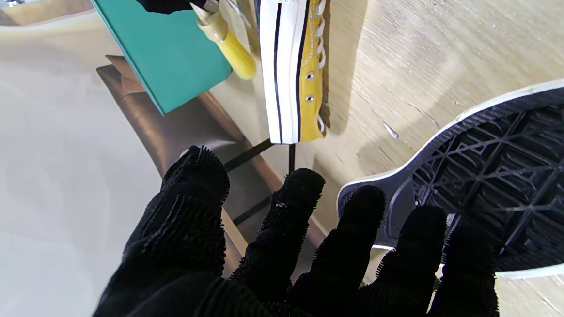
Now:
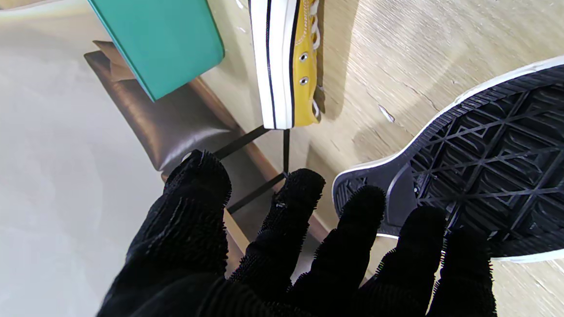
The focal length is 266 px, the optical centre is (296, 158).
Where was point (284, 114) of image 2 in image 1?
[290, 129]
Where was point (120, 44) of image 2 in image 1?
[130, 56]
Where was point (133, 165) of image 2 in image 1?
[141, 176]
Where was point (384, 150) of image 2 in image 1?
[388, 165]
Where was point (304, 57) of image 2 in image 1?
[310, 76]
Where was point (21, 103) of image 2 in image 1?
[35, 114]
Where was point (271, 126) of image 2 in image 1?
[277, 140]
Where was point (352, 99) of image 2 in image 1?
[356, 115]
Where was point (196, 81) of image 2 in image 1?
[205, 94]
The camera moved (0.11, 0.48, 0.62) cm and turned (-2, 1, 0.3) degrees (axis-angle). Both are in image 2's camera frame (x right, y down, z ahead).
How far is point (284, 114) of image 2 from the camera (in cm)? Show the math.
Same point in image 1: (290, 129)
Lens distortion: small
Corrected for the turn = (290, 129) rotated by (2, -1, -0.3) degrees = (285, 120)
Shift in y = 120 − 114 = 6 px, too small to triangulate
Estimated depth ≈ 27.0 cm
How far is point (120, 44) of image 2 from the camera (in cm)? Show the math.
Same point in image 1: (130, 56)
Lens distortion: small
Corrected for the turn = (130, 56) rotated by (2, -1, -0.3) degrees = (120, 45)
Shift in y = 45 − 44 = 1 px, too small to triangulate
Estimated depth ≈ 35.6 cm
